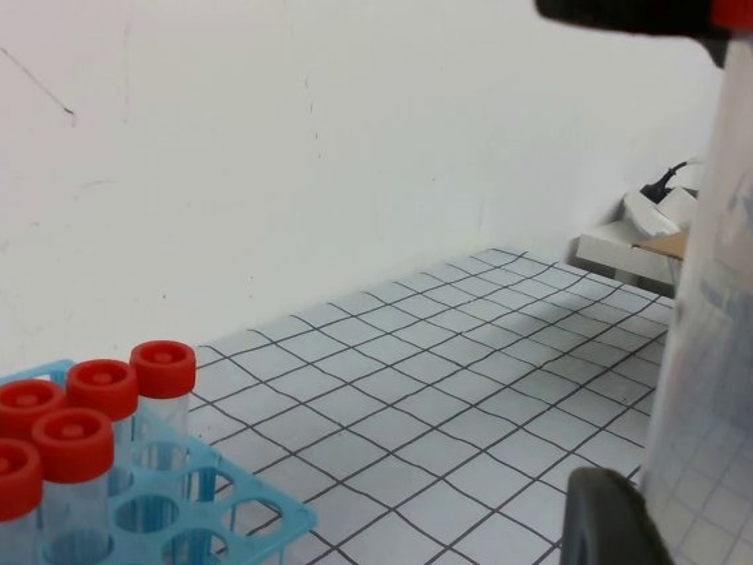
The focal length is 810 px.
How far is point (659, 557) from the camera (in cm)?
8.7
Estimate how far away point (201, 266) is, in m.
0.590
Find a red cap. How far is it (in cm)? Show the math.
Location: (166, 364)
Edges: (136, 369), (194, 369)
Span in pixels = 194 − 136 = 58 px
True span ≈ 2.6 cm
Distance = focal length × true span ÷ span in pixels = 810 × 2.6 ÷ 58 = 36.3 cm
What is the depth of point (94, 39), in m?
0.463
